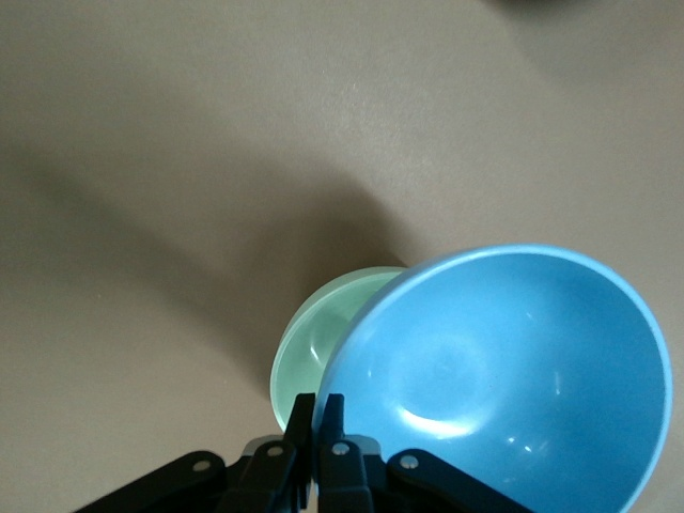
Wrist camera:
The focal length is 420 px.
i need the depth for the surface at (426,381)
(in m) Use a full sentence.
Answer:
The surface at (426,381) sits 0.193 m from the camera.
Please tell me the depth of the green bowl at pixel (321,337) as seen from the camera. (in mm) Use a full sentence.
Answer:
In this image, the depth of the green bowl at pixel (321,337) is roughly 257 mm.
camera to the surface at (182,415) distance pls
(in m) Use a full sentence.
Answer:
The camera is separated from the surface at (182,415) by 0.283 m.
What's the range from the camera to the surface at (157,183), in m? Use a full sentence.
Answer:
The surface at (157,183) sits 0.232 m from the camera.
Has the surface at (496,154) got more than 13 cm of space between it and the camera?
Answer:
Yes
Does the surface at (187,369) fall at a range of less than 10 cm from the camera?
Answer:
No
